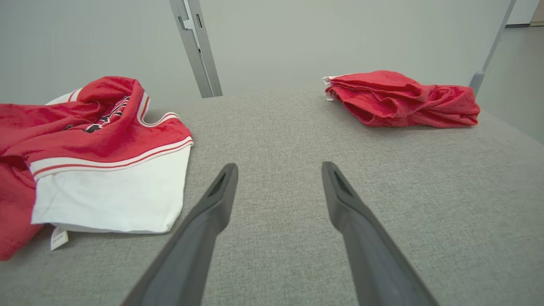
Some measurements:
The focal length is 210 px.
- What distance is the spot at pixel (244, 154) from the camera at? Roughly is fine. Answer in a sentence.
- The spot at pixel (244, 154) sits 10in from the camera.
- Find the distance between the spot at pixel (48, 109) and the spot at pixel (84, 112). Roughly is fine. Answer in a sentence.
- The spot at pixel (48, 109) and the spot at pixel (84, 112) sit about 2in from each other.
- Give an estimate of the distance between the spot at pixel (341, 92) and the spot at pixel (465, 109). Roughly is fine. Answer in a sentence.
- The vector from the spot at pixel (341, 92) to the spot at pixel (465, 109) has a length of 6in.
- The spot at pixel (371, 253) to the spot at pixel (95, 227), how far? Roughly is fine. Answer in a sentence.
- The spot at pixel (371, 253) and the spot at pixel (95, 227) sit about 9in from each other.
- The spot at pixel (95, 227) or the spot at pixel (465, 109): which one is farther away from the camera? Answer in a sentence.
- When the spot at pixel (95, 227) and the spot at pixel (465, 109) are compared by camera distance, the farther is the spot at pixel (465, 109).
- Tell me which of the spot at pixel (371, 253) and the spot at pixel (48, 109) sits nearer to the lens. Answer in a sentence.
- Between the spot at pixel (371, 253) and the spot at pixel (48, 109), the one closer to the camera is the spot at pixel (371, 253).
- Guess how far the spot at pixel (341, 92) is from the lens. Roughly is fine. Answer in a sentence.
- The spot at pixel (341, 92) has a depth from the camera of 12in.
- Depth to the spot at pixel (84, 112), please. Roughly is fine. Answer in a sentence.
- The spot at pixel (84, 112) is at a depth of 13in.
